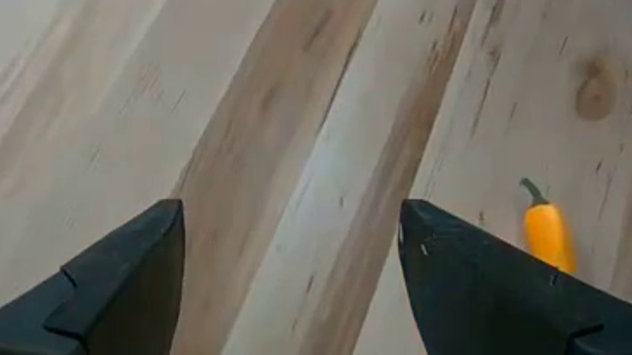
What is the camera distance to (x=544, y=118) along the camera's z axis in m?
0.27

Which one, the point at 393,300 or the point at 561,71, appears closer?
the point at 393,300

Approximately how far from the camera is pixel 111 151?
0.22m

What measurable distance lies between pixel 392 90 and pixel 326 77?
0.03m

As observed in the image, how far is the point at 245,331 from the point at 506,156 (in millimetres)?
135

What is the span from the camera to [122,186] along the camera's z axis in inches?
8.57

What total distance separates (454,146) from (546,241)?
0.05 m

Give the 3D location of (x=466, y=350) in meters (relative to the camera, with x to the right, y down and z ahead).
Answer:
(0.021, 0.025, 0.085)

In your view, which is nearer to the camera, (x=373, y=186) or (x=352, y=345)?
(x=352, y=345)

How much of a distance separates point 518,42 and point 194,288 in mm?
189

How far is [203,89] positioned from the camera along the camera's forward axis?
0.778ft

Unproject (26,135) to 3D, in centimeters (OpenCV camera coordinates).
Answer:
(-11.8, -1.7, 21.5)

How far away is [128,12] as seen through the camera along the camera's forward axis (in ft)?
0.79

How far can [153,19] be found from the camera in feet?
0.79

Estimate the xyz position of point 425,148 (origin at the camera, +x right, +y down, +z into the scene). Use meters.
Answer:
(0.046, -0.013, 0.250)

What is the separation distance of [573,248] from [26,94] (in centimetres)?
23.8

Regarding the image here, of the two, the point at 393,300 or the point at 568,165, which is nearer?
the point at 393,300

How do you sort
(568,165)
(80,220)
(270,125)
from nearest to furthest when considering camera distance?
(80,220) → (270,125) → (568,165)

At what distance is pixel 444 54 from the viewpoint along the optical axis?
0.873 feet

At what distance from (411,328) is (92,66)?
0.552 feet

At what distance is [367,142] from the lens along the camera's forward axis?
0.24 metres

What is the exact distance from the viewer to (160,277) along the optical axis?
0.273ft

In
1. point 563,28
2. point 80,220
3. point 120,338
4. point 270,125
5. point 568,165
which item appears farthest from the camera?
point 563,28
